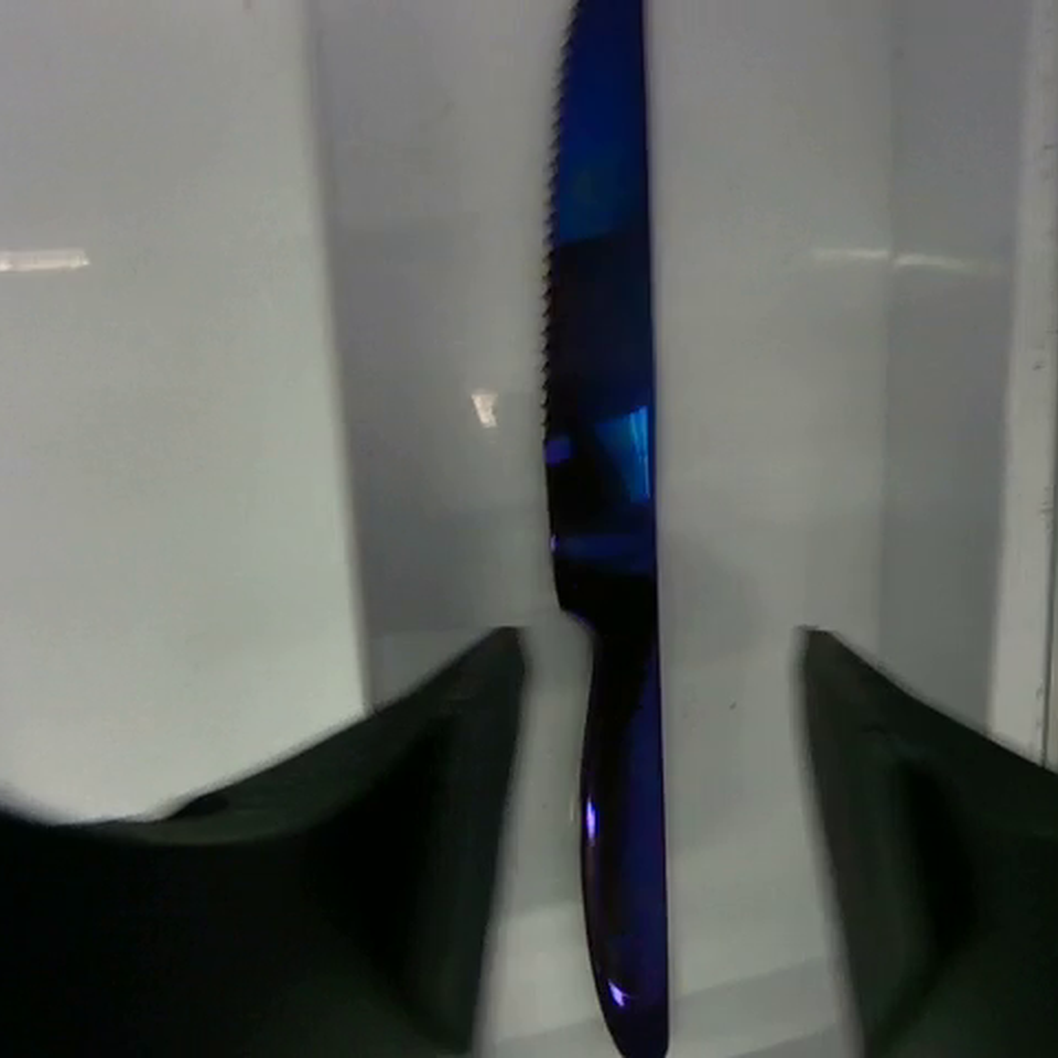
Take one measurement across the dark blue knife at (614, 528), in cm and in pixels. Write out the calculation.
Actual span ≈ 1.8 cm
Endpoints: (551, 530), (652, 528)
Span in the image = √((652 − 551)² + (530 − 528)²) = 101 px
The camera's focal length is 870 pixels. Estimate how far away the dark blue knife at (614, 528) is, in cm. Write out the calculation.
Distance = focal length × actual span ÷ span in the image = 870 × 1.8 ÷ 101 = 15.5 cm
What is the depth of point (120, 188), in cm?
12.5
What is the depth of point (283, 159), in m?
0.130
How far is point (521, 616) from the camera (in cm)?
15.6
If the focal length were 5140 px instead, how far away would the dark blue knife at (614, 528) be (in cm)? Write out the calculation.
Distance = focal length × actual span ÷ span in the image = 5140 × 1.8 ÷ 101 = 91.6 cm
